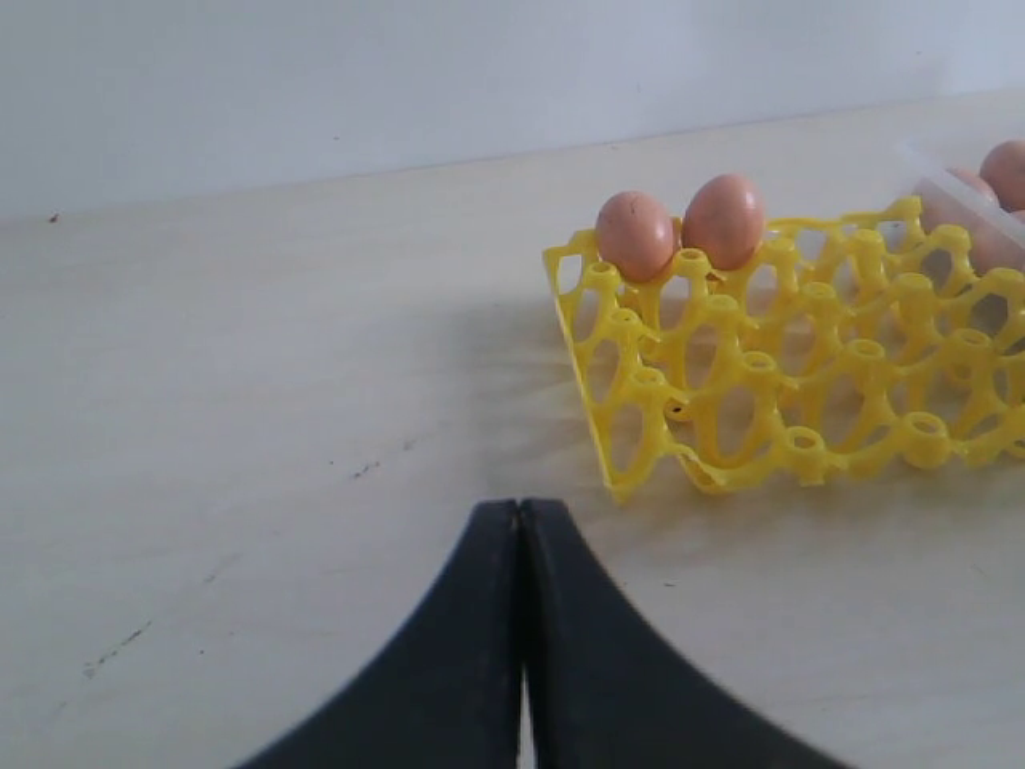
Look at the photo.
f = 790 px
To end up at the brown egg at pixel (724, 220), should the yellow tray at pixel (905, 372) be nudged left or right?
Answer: left
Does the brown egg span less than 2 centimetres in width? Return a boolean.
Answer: false
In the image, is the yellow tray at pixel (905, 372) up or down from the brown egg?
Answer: down
